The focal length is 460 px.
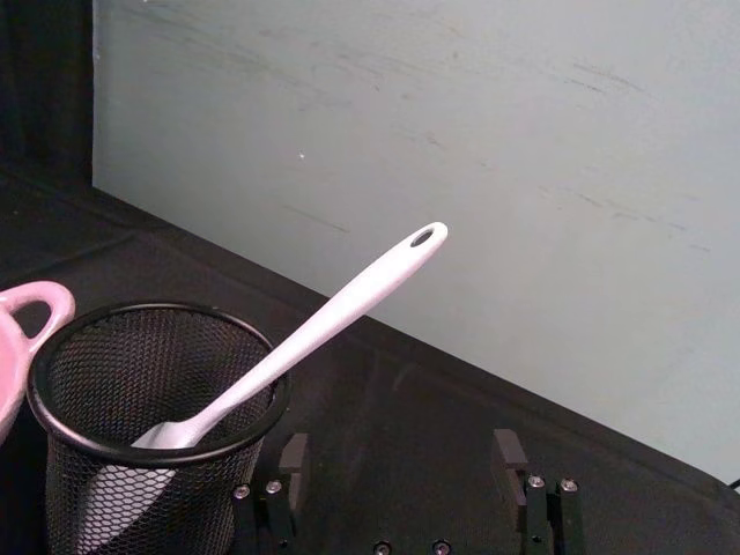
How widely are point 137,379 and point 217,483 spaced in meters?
0.070

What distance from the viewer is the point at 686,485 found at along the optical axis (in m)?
0.360

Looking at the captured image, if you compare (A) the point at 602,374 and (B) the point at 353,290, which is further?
(A) the point at 602,374

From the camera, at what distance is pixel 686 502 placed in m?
0.345

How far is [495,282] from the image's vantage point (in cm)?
71.6

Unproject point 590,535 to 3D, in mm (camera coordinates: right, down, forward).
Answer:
(145, 169, 296)

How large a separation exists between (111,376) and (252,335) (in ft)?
0.202

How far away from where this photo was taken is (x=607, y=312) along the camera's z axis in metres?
0.679

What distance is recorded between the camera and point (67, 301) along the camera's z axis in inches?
8.79

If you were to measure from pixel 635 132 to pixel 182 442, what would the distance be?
63.5 cm

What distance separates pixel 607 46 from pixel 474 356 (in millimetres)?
488

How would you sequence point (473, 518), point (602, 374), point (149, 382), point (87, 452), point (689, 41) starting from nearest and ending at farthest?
point (87, 452) → point (149, 382) → point (473, 518) → point (689, 41) → point (602, 374)

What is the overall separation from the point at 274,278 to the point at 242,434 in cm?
29.0

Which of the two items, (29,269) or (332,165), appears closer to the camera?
(29,269)

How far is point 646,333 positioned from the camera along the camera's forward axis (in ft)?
2.208

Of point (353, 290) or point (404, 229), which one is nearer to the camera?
point (353, 290)

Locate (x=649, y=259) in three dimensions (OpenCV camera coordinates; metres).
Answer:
(0.393, -0.026, 0.635)

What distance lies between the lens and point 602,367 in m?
0.713

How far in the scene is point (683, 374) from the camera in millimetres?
678

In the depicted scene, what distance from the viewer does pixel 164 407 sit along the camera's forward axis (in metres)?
0.215

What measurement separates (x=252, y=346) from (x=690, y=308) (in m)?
0.672

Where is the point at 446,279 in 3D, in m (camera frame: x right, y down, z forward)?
(0.125, 0.001, 0.738)

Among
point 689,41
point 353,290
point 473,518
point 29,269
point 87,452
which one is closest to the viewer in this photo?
point 87,452
